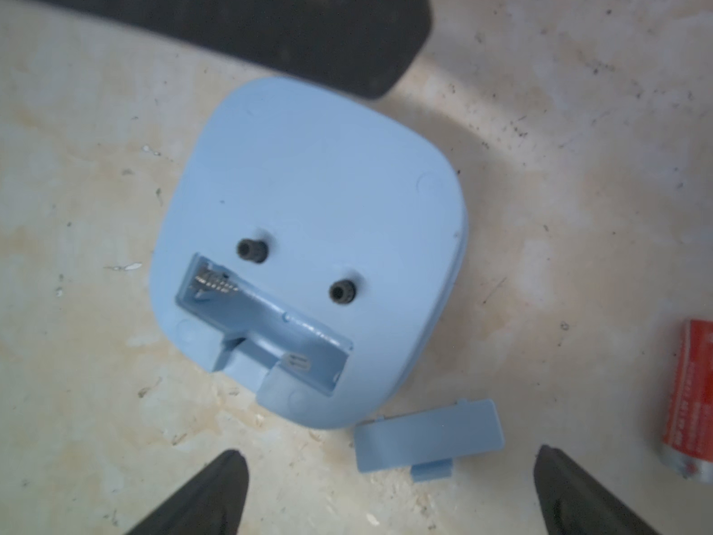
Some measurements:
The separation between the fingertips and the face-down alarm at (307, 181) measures 0.082m.
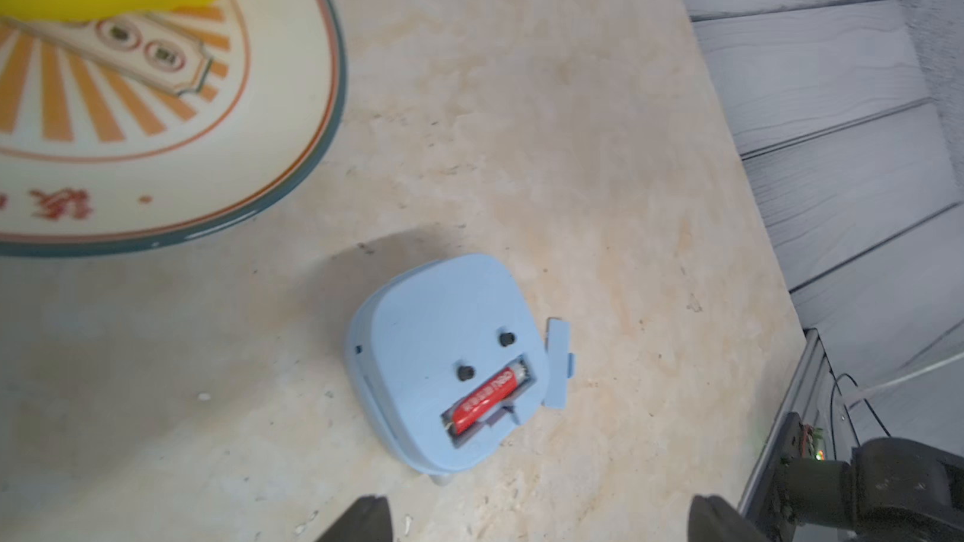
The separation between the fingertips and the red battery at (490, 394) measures 0.105m.
